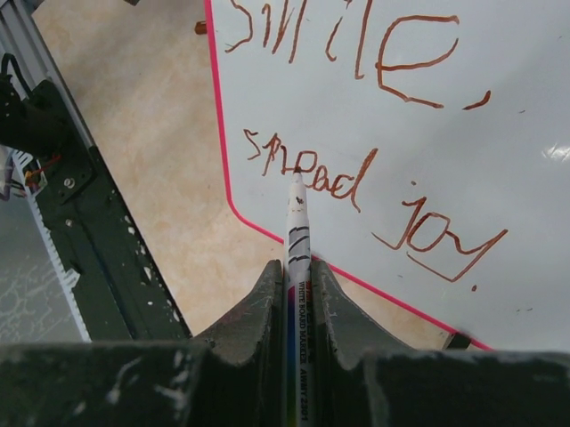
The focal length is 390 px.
Input: Quick sanity check: the point at x=506, y=53 more than 24 centimetres out from the camera? Answer yes or no.
Output: no
Input: Which one is closer to the lens, the point at x=492, y=173 or the point at x=52, y=199, in this image?
Output: The point at x=492, y=173 is closer.
Input: how far away is the point at x=28, y=172 from the camera in this shot
Output: 58.0 centimetres or so.
